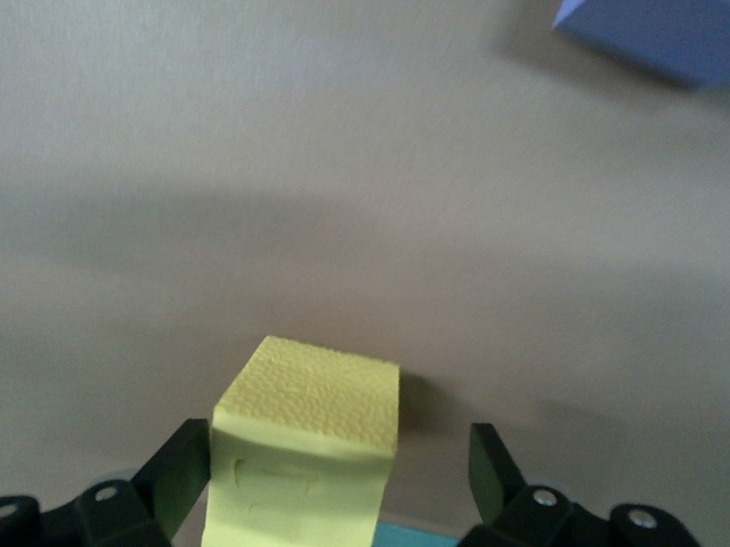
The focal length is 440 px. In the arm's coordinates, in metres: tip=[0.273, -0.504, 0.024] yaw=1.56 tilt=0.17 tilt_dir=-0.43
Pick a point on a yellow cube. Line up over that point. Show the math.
Yellow cube: at (309, 450)
Where the gripper would land: (340, 445)
Error right in the picture ≈ -0.006 m
Error up in the picture ≈ 0.015 m
Picture right, in the arm's axes = (cos(yaw), sin(yaw)) = (cos(1.56), sin(1.56)) = (0.011, 1.000)
Picture up, in the arm's axes = (-sin(yaw), cos(yaw)) = (-1.000, 0.011)
Move = error right · picture right + error up · picture up = -0.006 · (0.011, 1.000) + 0.015 · (-1.000, 0.011) = (-0.015, -0.006) m
New position = tip + move = (0.273, -0.504) + (-0.015, -0.006) = (0.258, -0.510) m
Distance to move = √((-0.015)² + (-0.006)²) = 0.016 m
Lined up before moving (within 0.02 m)? 0.016 < 0.02, so yes
